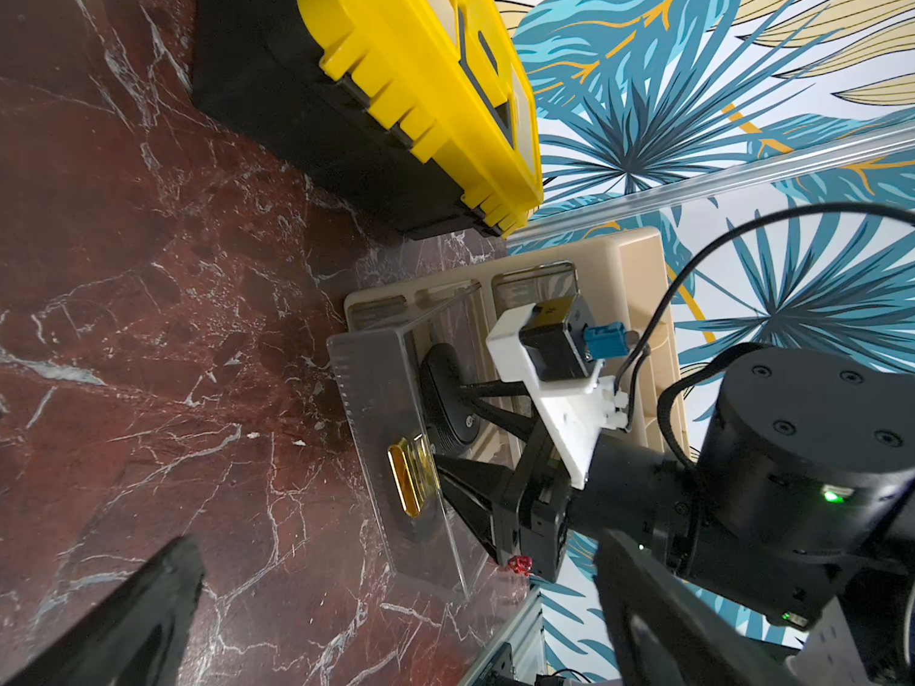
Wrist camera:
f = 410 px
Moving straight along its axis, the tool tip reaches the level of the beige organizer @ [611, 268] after 19 cm.
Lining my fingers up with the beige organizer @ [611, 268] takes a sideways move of 14 cm right.
